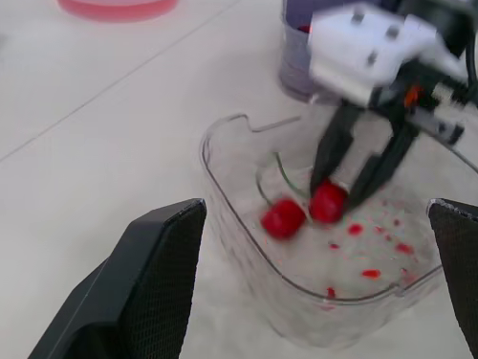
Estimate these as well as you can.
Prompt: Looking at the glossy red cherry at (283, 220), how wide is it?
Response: 2.9 cm

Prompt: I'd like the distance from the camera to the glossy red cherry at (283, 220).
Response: 26.0 cm

